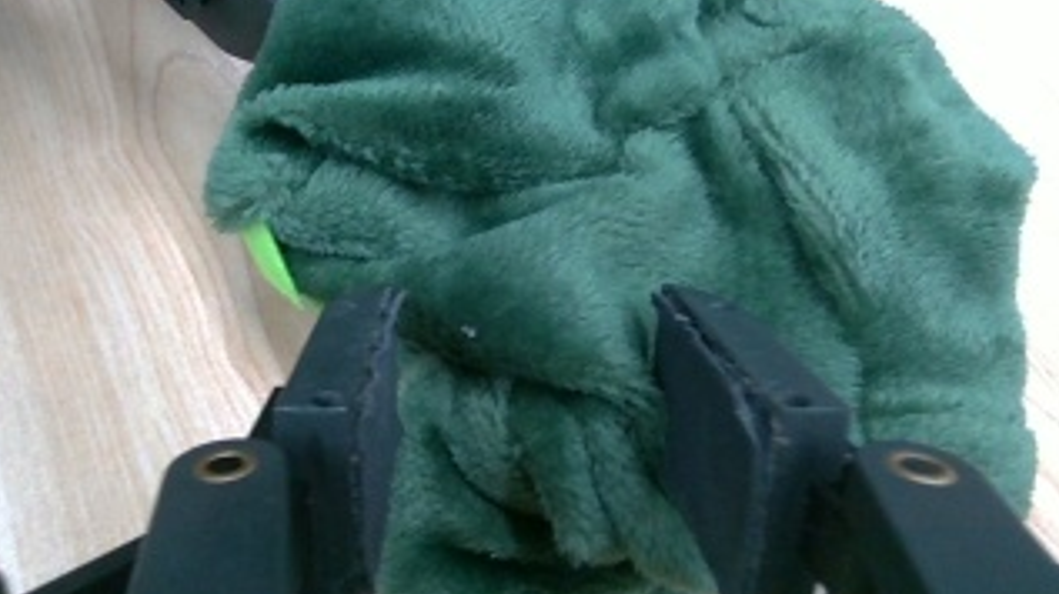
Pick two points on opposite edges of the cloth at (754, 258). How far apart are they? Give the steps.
Physical size ≈ 11.7 cm
Opposite edges: (285, 258), (1017, 258)
Apparent size = 1017 - 285 = 732 px
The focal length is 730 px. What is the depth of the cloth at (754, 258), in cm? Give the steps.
Depth = focal length * physical size / apparent size = 730 * 11.7 / 732 = 11.7 cm
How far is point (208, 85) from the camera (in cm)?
17.8
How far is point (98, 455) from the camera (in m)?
0.136
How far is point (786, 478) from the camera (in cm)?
6.9
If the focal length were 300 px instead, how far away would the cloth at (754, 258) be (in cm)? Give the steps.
Depth = focal length * physical size / apparent size = 300 * 11.7 / 732 = 4.8 cm
